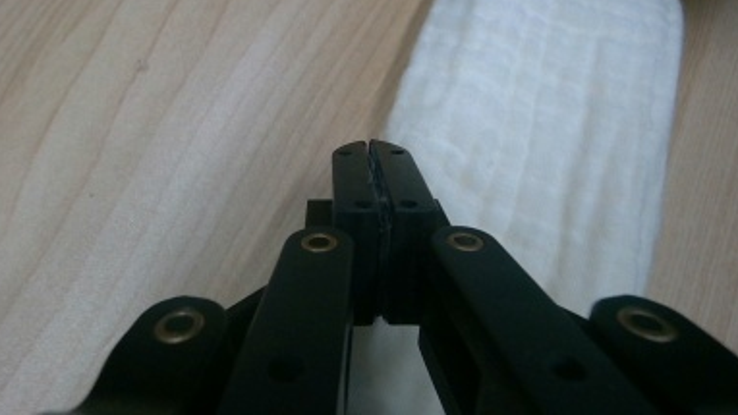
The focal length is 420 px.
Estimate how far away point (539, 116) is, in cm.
12.2
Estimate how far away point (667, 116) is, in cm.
12.9
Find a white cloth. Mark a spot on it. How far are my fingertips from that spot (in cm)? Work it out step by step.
Where the fingertips would meet: pixel (375, 190), depth ≈ 11.2 cm
White cloth: pixel (530, 120), depth ≈ 12.3 cm
Forward = object depth − fingertip depth = 12.3 − 11.2 = 1.1 cm
Right of the fingertips ≈ 4.7 cm
Down from the fingertips ≈ -2.1 cm
Straight-line distance = √(forward² + right² + down²) = √(1.1² + 4.7² + (-2.1)²) = 5.3 cm
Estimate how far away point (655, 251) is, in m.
0.117
